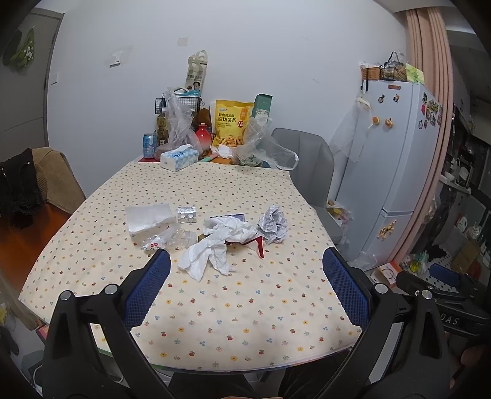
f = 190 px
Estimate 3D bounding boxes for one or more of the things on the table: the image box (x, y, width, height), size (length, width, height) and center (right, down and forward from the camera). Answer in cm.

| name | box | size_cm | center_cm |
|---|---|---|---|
| crumpled white tissue | [178, 216, 79, 65] | [11.7, 8.9, 6.9] | [-4.7, 8.1, 31.2] |

